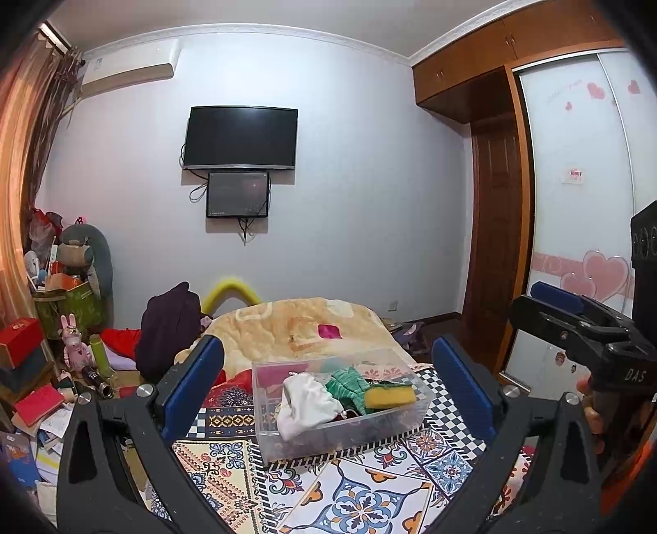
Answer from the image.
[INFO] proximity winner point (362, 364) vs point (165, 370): Point (362, 364)
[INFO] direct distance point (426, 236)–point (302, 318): 1.56 m
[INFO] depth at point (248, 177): 1.44 m
